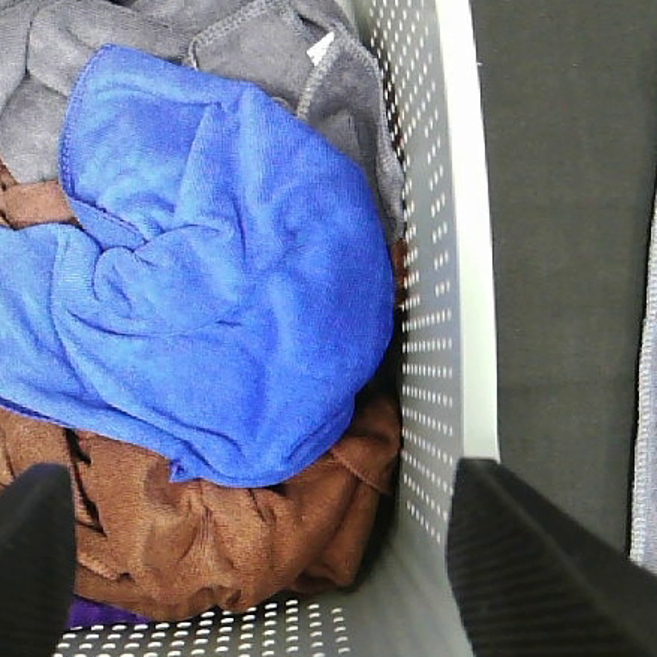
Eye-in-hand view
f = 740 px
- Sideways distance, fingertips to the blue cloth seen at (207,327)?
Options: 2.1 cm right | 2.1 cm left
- 2.1 cm left
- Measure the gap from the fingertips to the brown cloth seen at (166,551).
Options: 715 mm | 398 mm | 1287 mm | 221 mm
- 221 mm
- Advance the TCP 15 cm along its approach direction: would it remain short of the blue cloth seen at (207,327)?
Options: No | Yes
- Yes
